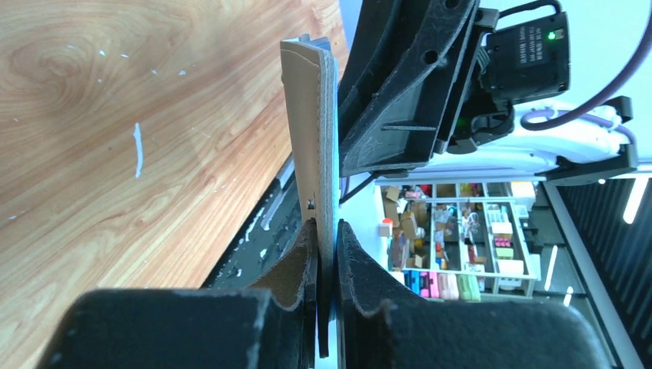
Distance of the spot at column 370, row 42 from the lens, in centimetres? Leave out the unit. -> 19.0
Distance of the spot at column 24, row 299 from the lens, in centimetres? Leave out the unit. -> 14.7
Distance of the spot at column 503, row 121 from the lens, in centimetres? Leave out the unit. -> 31.1
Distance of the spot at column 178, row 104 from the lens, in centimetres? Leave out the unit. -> 23.6
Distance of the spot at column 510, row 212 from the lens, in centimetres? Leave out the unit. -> 478.0
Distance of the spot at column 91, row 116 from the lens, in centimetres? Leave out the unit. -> 17.7
